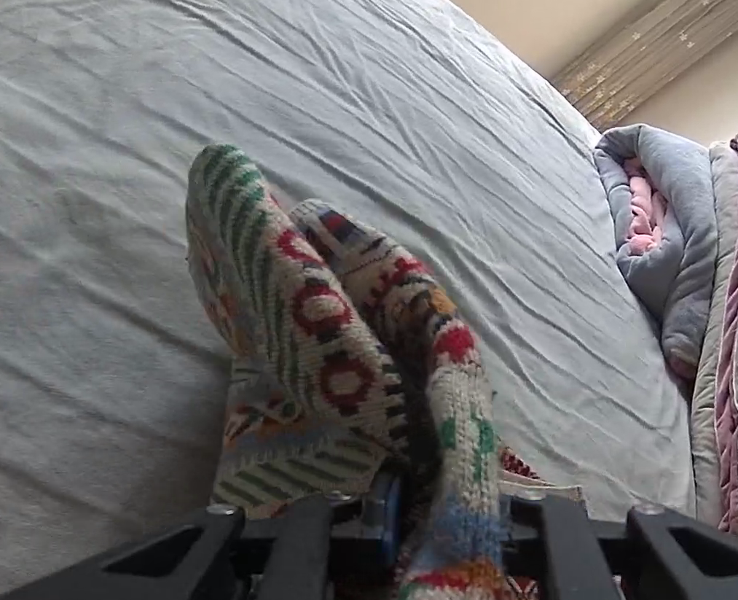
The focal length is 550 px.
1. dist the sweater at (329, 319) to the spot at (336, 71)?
52.6 centimeters
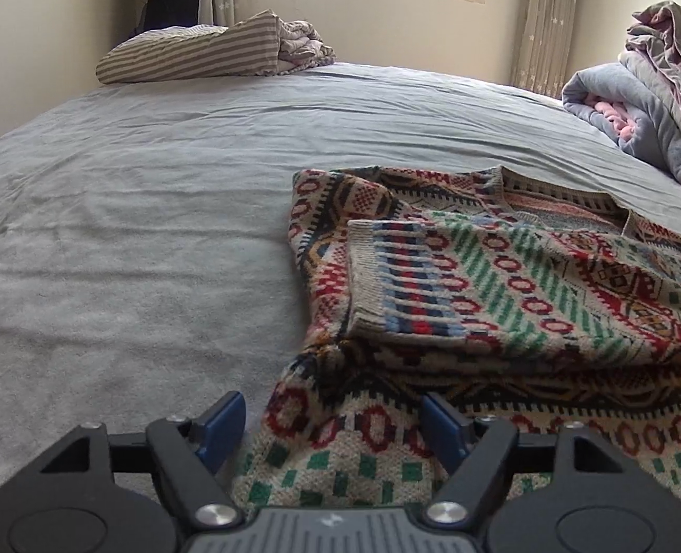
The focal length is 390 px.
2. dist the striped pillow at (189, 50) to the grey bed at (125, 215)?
76.2 centimeters
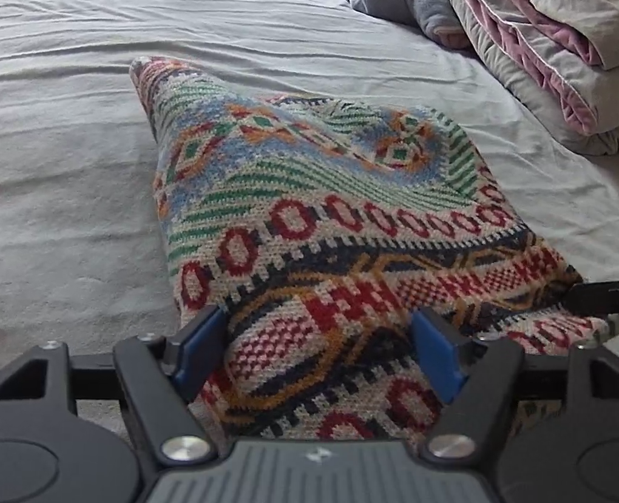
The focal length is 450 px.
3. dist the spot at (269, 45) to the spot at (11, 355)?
47.4 centimeters
